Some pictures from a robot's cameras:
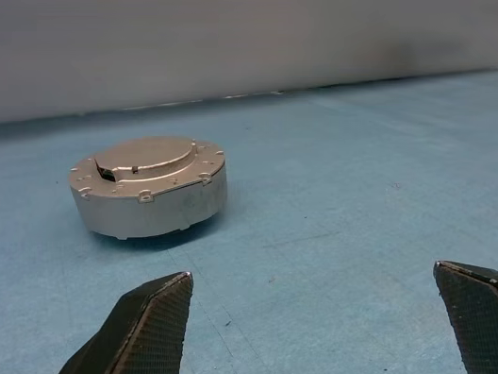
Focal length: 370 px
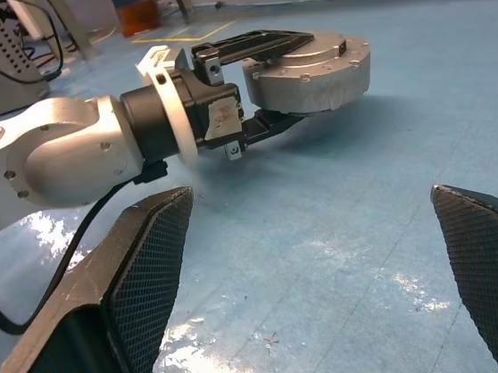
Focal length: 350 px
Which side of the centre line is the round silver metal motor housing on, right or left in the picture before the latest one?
left
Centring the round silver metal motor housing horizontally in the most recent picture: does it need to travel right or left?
left
